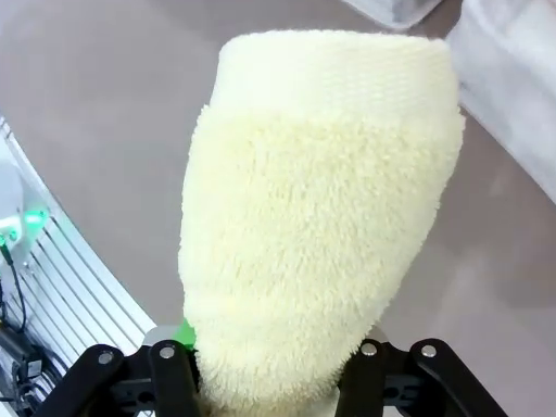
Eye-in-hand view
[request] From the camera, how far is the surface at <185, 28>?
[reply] 31.7 centimeters
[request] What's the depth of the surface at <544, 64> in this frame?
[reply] 23.8 centimeters
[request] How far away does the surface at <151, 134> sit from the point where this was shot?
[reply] 33.4 centimeters
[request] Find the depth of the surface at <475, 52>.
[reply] 18.7 centimeters
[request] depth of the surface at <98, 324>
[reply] 55.1 centimeters
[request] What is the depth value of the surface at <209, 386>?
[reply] 10.2 centimeters
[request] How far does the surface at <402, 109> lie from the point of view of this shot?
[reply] 7.7 centimeters
